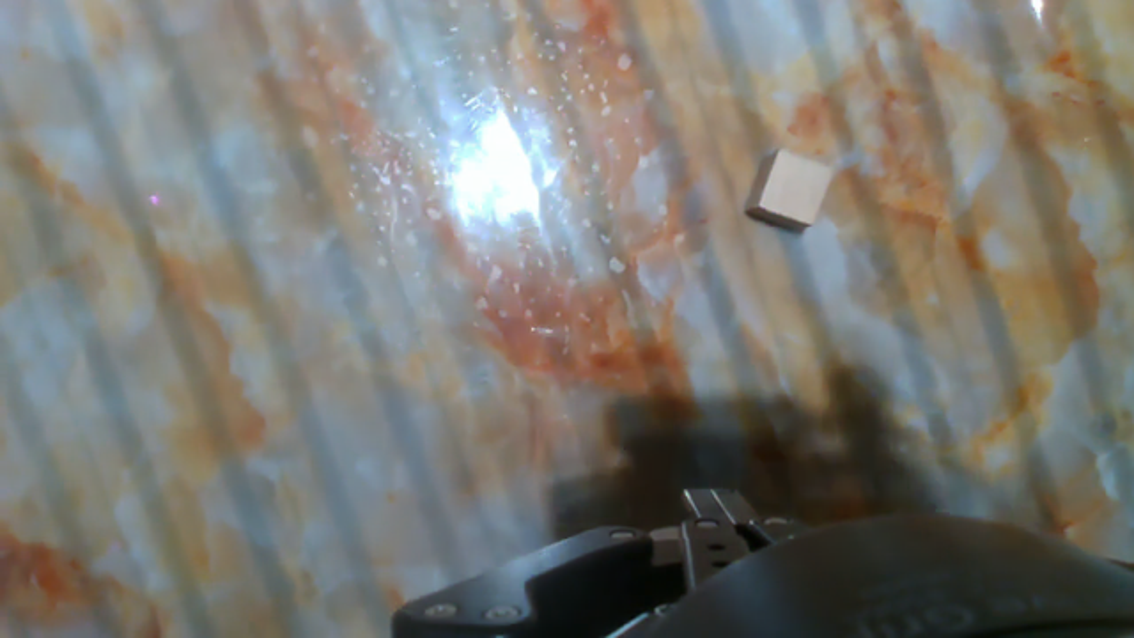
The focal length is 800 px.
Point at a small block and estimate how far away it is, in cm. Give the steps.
Pixel: (792, 178)
Endpoints: (776, 224), (802, 156)
Span in the image = sqrt((802 - 776)**2 + (224 - 156)**2) = 73 px
Physical span ~ 3.5 cm
Depth = focal length * physical span / span in the image = 800 * 3.5 / 73 = 38.4 cm
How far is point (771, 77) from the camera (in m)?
0.421
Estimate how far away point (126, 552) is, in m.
0.423
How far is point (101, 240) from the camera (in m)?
0.412
